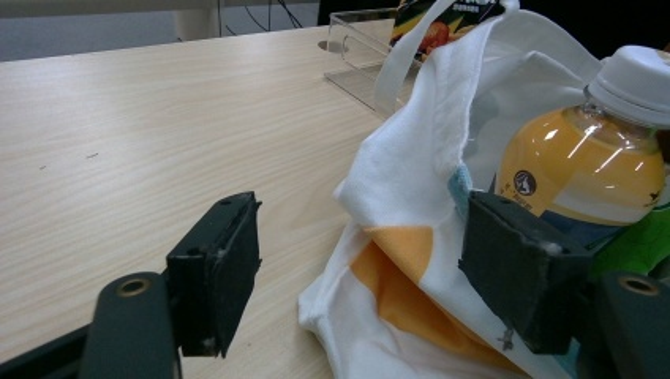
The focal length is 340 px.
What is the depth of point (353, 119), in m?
0.386
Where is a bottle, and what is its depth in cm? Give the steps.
Position in the image: (582, 172)
Edges: (570, 108), (652, 209)
Size in the image = sqrt((652 - 570)^2 + (209 - 108)^2) = 130 px
Actual size ≈ 5.0 cm
Distance from the camera = focal length * actual size / size in the image = 340 * 5.0 / 130 = 13.1 cm
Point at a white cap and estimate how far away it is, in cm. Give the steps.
Position in the image: (629, 87)
Edges: (628, 46), (628, 117)
Size in the image = 117 - 46 = 71 px
Actual size ≈ 2.6 cm
Distance from the camera = focal length * actual size / size in the image = 340 * 2.6 / 71 = 12.5 cm
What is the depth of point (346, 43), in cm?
43.7
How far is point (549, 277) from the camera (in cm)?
6.5
